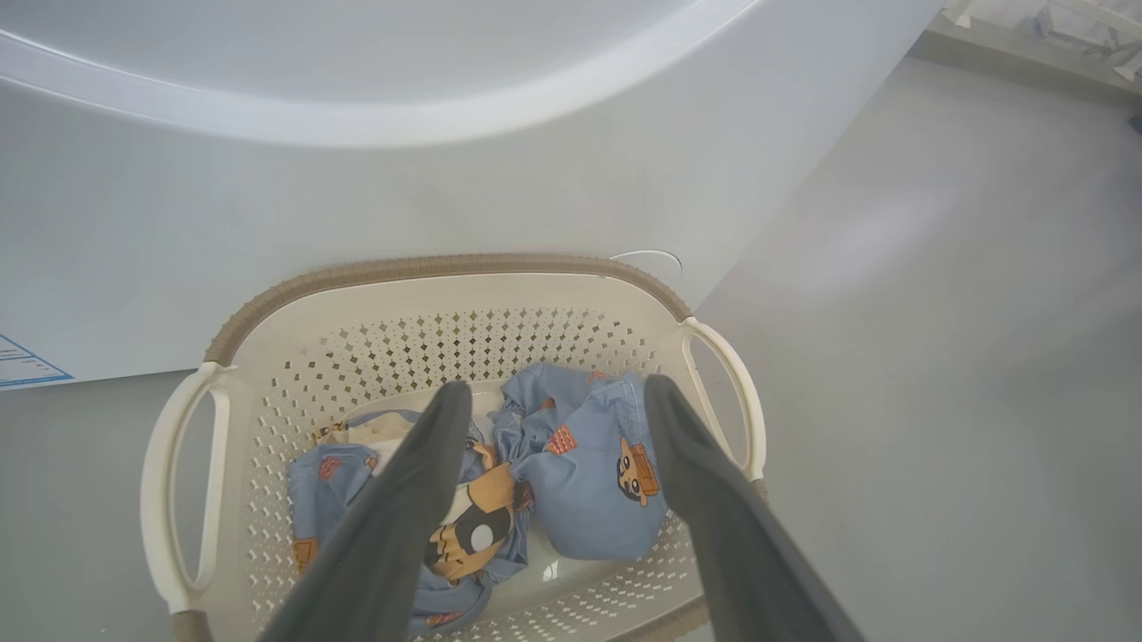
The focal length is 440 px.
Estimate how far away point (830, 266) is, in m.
0.602
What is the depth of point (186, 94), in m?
0.173
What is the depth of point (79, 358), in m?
0.275
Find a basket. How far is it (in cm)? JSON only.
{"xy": [343, 346], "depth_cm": 30.0}
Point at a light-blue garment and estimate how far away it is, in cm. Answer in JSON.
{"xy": [600, 524], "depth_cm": 29.2}
